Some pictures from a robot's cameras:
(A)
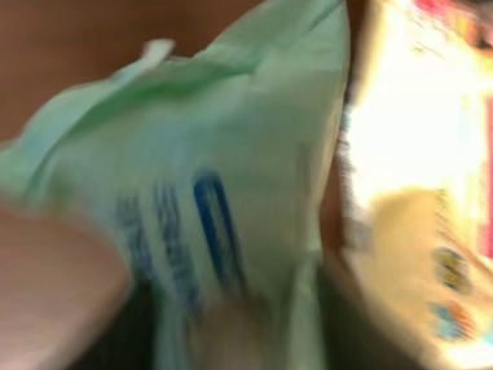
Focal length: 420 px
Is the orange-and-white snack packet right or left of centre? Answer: right
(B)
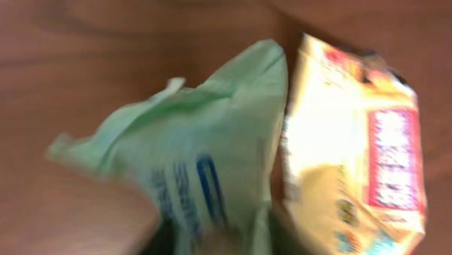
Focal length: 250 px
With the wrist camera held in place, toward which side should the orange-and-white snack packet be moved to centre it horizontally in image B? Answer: left
